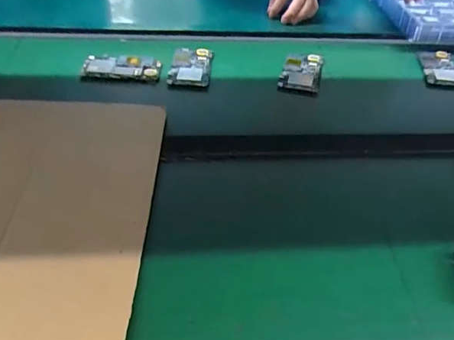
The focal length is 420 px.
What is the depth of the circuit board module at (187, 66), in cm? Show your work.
Edges: (168, 71), (211, 71)
Actual size ≈ 7.2 cm
Size in pixels = 211 − 168 = 43 px
Distance from the camera = focal length × actual size / size in pixels = 420 × 7.2 / 43 = 70.3 cm
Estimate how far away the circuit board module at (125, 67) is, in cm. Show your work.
Edges: (82, 66), (161, 69)
Actual size ≈ 12.9 cm
Size in pixels = √((161 − 82)² + (69 − 66)²) = 79 px
Distance from the camera = focal length × actual size / size in pixels = 420 × 12.9 / 79 = 68.6 cm
